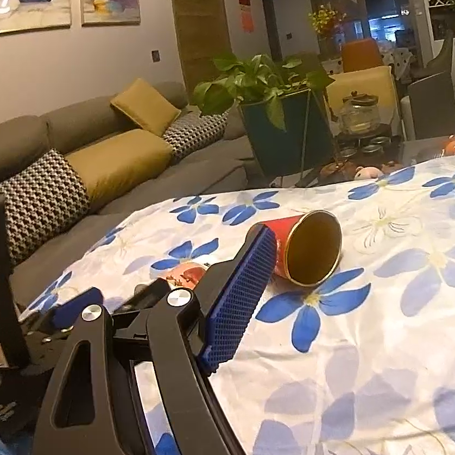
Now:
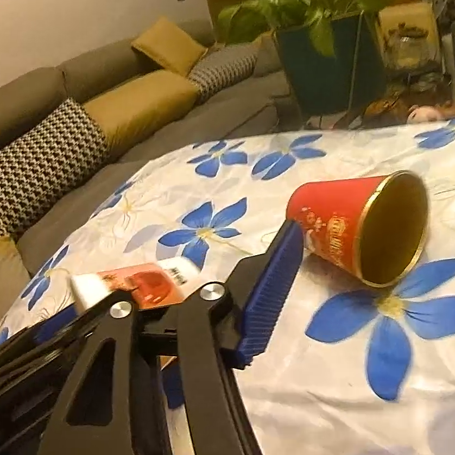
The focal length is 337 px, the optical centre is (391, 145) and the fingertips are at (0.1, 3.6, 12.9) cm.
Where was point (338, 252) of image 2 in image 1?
[276, 262]
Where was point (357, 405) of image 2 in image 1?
[284, 356]
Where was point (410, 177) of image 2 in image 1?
[324, 215]
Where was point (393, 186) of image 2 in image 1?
[309, 220]
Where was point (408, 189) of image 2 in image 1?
[323, 223]
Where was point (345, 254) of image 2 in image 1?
[280, 263]
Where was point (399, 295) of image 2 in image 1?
[317, 292]
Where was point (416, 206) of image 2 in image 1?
[330, 235]
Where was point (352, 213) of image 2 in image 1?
[283, 237]
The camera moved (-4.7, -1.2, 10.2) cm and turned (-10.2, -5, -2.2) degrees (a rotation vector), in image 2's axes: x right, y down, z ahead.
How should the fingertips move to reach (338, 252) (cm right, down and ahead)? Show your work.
Match in image 1: (276, 262)
Lens distortion: too large to triangulate
Depth by eye ≈ 17.4 cm
Right of the camera ≈ -2.8 cm
Down from the camera ≈ 5.8 cm
From the fingertips = (right, down, depth) - fingertips = (-2.8, 5.8, 17.4) - (0.1, 3.6, 12.9) = (-2.9, 2.2, 4.5) cm
Would the fingertips close on that exact spot? no
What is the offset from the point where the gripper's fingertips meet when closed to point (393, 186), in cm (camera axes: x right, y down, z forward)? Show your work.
Match in image 1: (309, 220)
Lens distortion: too large to triangulate
Depth by eye ≈ 19.5 cm
Right of the camera = (x - centre x) * depth / focal length = (393 - 391) * 19.5 / 337 = 0.1 cm
Down from the camera = (y - centre y) * depth / focal length = (186 - 145) * 19.5 / 337 = 2.4 cm
From the fingertips = (right, down, depth) - fingertips = (0.1, 2.4, 19.5) - (0.1, 3.6, 12.9) = (0.0, -1.2, 6.6) cm
Would the fingertips close on that exact spot? no
